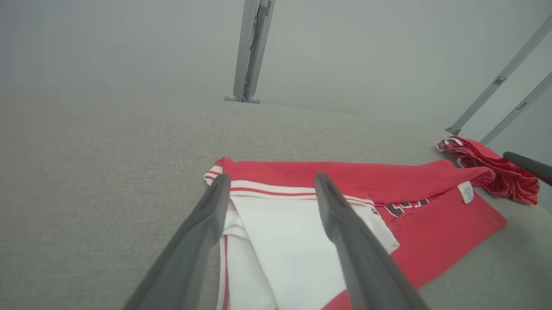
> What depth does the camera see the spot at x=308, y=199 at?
Approx. 22.1cm.
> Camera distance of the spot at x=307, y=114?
Approx. 42.2cm.
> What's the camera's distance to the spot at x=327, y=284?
Approx. 16.1cm.
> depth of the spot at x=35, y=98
Approx. 27.9cm.
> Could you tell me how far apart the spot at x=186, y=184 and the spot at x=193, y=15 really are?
Approx. 45.8cm.
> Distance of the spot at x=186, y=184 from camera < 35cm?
Yes.
